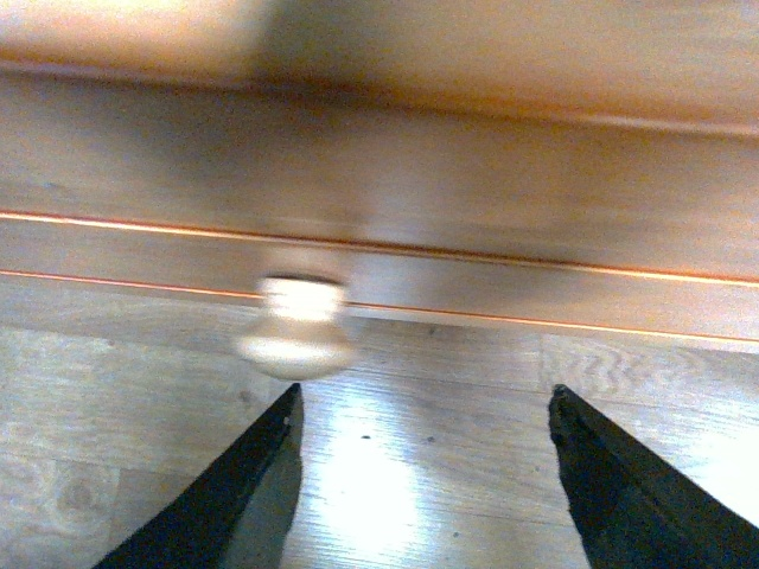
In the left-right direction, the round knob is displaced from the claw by 24 mm to the left.
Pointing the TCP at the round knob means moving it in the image up.
